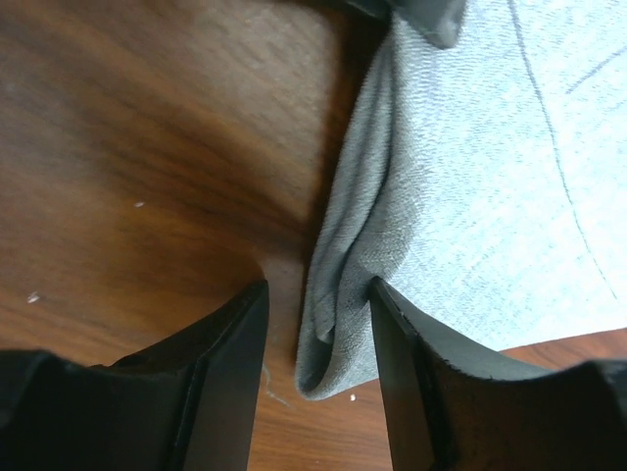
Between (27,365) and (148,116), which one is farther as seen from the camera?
(148,116)

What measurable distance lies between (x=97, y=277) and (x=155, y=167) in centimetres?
4.3

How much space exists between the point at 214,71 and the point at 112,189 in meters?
0.047

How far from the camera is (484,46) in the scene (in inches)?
5.36

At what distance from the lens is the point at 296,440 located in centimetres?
20.6

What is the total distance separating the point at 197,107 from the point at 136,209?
38 mm

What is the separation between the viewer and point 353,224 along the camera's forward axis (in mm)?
138

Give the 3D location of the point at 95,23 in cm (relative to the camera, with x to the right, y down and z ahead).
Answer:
(-5.8, -5.6, 9.7)

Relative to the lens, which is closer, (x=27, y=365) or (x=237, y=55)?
(x=27, y=365)

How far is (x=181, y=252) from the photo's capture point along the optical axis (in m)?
0.134

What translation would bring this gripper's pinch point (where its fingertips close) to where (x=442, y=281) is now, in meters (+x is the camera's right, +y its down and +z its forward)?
(0.058, 0.000, 0.030)

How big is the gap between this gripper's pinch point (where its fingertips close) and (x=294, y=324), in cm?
2.7

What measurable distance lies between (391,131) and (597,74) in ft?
0.343

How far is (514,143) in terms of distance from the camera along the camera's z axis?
0.530ft

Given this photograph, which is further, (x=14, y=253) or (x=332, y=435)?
(x=332, y=435)

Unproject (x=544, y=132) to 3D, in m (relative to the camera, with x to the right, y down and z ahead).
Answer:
(0.096, -0.047, 0.164)

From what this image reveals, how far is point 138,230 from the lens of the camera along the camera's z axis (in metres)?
0.125

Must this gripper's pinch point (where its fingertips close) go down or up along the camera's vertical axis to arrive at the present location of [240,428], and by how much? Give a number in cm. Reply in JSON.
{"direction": "down", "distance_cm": 3.2}

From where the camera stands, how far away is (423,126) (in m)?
0.125

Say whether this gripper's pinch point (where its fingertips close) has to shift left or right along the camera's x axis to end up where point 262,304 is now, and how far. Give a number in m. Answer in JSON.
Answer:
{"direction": "left", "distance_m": 0.019}

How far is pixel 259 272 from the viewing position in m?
0.149

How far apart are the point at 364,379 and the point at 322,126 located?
0.384 feet

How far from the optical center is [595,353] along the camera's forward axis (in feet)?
0.902

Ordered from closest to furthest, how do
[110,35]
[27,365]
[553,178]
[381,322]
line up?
[27,365], [110,35], [381,322], [553,178]

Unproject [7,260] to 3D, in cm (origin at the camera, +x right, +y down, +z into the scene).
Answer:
(-9.6, 0.6, 11.6)

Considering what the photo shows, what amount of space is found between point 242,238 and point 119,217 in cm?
4.1

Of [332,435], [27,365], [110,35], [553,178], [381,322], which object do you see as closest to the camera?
[27,365]
